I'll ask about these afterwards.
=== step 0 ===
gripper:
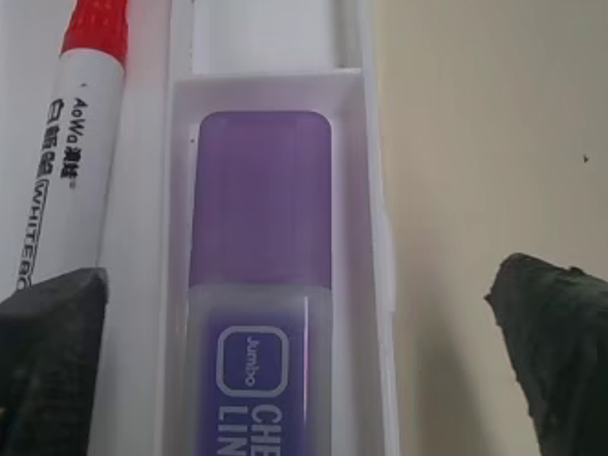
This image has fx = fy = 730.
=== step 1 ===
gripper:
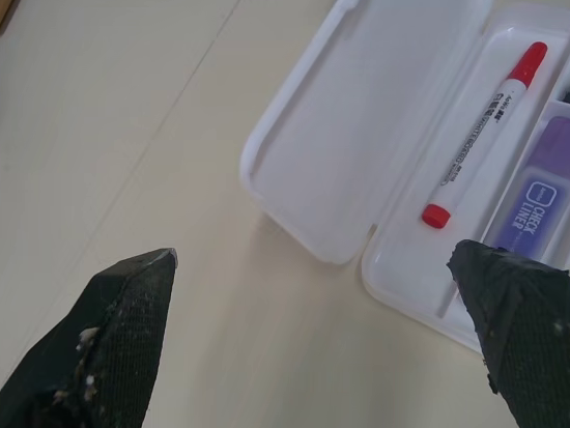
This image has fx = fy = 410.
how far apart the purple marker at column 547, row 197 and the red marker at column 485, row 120 6 cm.
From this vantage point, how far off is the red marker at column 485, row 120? 23 cm.
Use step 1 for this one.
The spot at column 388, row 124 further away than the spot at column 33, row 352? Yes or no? Yes.
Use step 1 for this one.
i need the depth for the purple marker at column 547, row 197 21 cm.
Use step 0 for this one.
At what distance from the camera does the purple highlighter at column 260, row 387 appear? 12 cm.
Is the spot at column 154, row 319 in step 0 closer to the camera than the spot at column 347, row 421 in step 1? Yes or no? Yes.
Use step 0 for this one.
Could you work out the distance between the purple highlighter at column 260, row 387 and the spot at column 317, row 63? 8 cm.
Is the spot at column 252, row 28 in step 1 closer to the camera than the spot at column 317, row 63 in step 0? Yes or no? No.
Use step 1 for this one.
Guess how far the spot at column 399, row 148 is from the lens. 25 cm.
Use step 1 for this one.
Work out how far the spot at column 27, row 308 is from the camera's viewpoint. 28 cm.
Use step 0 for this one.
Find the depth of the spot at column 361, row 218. 14 cm.
